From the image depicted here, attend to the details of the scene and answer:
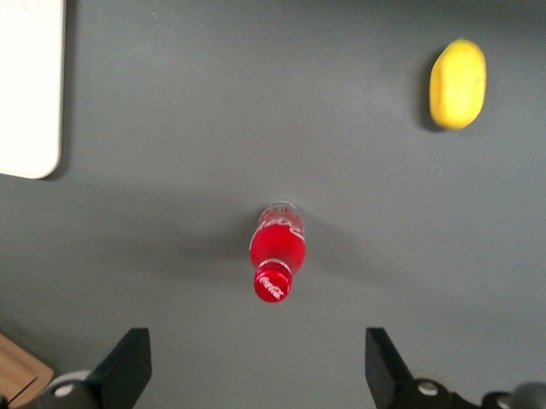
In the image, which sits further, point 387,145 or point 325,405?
point 325,405

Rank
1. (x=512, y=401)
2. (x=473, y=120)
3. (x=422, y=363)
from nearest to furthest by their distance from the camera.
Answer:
(x=512, y=401) → (x=473, y=120) → (x=422, y=363)

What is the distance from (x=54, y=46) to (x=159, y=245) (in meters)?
0.256

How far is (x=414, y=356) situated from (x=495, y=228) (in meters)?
0.193

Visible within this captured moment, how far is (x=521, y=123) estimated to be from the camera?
16.05 inches

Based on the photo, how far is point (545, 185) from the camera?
0.420 metres

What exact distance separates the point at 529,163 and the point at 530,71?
0.101 meters

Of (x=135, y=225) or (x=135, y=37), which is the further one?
(x=135, y=225)

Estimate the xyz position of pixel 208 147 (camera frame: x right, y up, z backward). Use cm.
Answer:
(-7.6, 6.7, -42.9)

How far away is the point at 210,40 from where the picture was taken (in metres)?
0.405

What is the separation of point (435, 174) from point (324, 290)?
0.193m

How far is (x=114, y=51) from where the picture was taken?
1.351 ft

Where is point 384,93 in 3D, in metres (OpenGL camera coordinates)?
(0.125, 0.125, -0.408)

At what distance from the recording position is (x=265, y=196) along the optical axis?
0.438 metres

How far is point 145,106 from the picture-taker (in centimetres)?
42.3

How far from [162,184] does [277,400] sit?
32.9 cm

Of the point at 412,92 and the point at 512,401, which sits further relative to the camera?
the point at 412,92

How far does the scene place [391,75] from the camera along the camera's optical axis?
404mm

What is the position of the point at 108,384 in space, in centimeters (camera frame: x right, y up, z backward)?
(-4.9, -5.4, -10.7)

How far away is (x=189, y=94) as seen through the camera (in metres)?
0.418

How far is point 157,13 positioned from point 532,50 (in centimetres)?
40.9

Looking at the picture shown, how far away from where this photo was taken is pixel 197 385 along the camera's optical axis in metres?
0.496

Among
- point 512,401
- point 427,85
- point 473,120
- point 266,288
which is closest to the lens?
point 512,401
